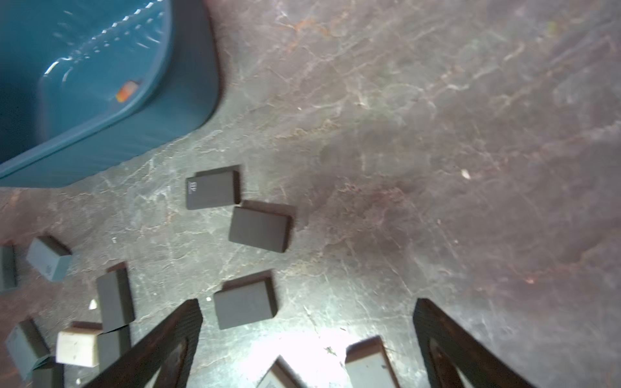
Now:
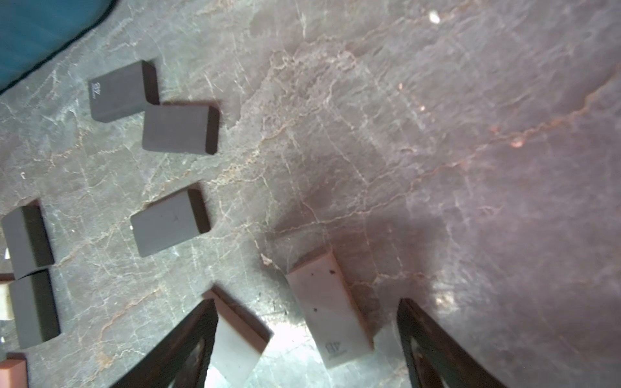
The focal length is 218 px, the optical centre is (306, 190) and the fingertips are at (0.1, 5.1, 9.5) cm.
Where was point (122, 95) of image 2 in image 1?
[214, 195]
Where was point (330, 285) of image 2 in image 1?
[381, 378]
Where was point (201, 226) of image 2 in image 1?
[273, 311]
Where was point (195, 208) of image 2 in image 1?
[269, 295]
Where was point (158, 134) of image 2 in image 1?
[243, 232]
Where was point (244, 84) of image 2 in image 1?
[313, 198]
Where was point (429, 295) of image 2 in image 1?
out of view
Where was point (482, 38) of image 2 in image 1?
[502, 196]
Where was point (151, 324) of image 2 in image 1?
[219, 385]
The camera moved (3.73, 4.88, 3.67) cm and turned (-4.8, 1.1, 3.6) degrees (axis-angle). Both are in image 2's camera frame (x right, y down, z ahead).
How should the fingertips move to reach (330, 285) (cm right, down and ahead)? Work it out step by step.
Same point in image 1: (381, 378)
Lens distortion: small, but non-square pixels can throw off triangulation
Depth by eye ≈ 10.3 cm
Right of the camera ≈ 1.1 cm
Down from the camera ≈ 4.2 cm
From the fingertips = (right, down, depth) - fingertips = (1.1, 4.2, 10.3) - (0.1, 5.1, 9.5) = (1.0, -0.9, 0.8) cm
Between the fingers? maybe
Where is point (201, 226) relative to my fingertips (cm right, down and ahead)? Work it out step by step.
Same point in image 1: (273, 311)
Lens distortion: small
Corrected for the turn = (273, 311) rotated by (4.8, -1.1, -3.6) degrees = (277, 290)
Shift in x = 277 - 201 = 76 px
Pixels from centre = 277 - 306 = -29 px
Depth = (focal length · move right - pixels from centre · move ahead) / shift = (218 · 3.73 - (-29) · 3.67) / 76 = (813.14 - (-106.43)) / 76 = 919.57 / 76 = 12.1 cm
Right of the camera = (x - centre x) · depth / focal length = (201 - 306) · 12.1 / 218 = -5.8 cm
Down from the camera = (y - centre y) · depth / focal length = (226 - 190) · 12.1 / 218 = 2.0 cm
From the fingertips = (right, down, depth) - fingertips = (-5.8, 2.0, 12.1) - (0.1, 5.1, 9.5) = (-5.9, -3.1, 2.6) cm
Between the fingers? no
